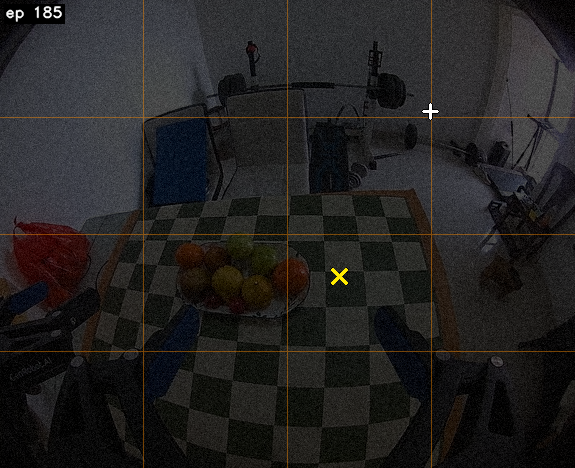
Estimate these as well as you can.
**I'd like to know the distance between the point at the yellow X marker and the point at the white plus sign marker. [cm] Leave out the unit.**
240.5

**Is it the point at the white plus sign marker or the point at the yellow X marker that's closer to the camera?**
point at the yellow X marker

